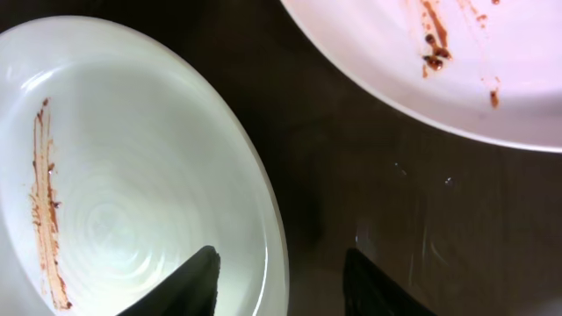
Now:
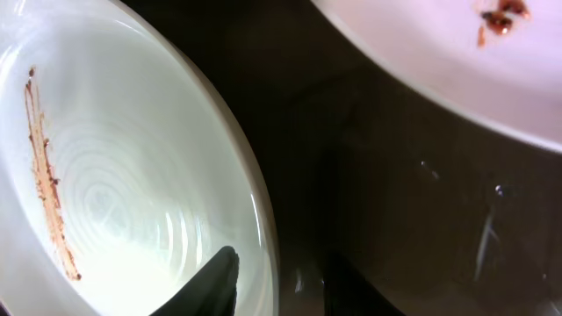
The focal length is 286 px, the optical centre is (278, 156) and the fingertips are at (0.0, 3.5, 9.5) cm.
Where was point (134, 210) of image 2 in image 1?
[141, 225]
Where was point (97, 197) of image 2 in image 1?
[101, 216]
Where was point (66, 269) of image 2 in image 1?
[54, 298]
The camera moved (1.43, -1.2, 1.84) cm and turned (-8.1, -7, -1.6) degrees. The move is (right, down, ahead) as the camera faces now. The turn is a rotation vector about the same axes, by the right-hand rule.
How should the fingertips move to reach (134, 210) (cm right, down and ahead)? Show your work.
Same point in image 1: (141, 225)
Lens distortion: small
Corrected for the turn = (141, 225) rotated by (8.1, 7, 1.6) degrees = (183, 178)
Shift in x = 183 - 134 = 49 px
Pixels from centre = 183 - 278 = -95 px
Depth = (focal length * move right - pixels from centre * move ahead) / shift = (286 * 1.43 - (-95) * 1.84) / 49 = (408.98 - (-174.8)) / 49 = 583.78 / 49 = 11.9 cm
Right of the camera = (x - centre x) * depth / focal length = (134 - 278) * 11.9 / 286 = -6.0 cm
Down from the camera = (y - centre y) * depth / focal length = (210 - 156) * 11.9 / 286 = 2.2 cm
Offset = (right, down, depth) - fingertips = (-6.0, 2.2, 11.9) - (0.0, 3.5, 9.5) = (-6.0, -1.3, 2.4) cm
Would closing now pinch that exact spot? no
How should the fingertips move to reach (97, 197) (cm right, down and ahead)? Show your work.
Same point in image 1: (101, 216)
Lens distortion: small
Corrected for the turn = (101, 216) rotated by (8.1, 7, 1.6) degrees = (148, 168)
Shift in x = 148 - 97 = 51 px
Pixels from centre = 148 - 278 = -130 px
Depth = (focal length * move right - pixels from centre * move ahead) / shift = (286 * 1.43 - (-130) * 1.84) / 51 = (408.98 - (-239.2)) / 51 = 648.18 / 51 = 12.7 cm
Right of the camera = (x - centre x) * depth / focal length = (97 - 278) * 12.7 / 286 = -8.0 cm
Down from the camera = (y - centre y) * depth / focal length = (197 - 156) * 12.7 / 286 = 1.8 cm
Offset = (right, down, depth) - fingertips = (-8.0, 1.8, 12.7) - (0.0, 3.5, 9.5) = (-8.0, -1.7, 3.2) cm
Would closing now pinch that exact spot? no
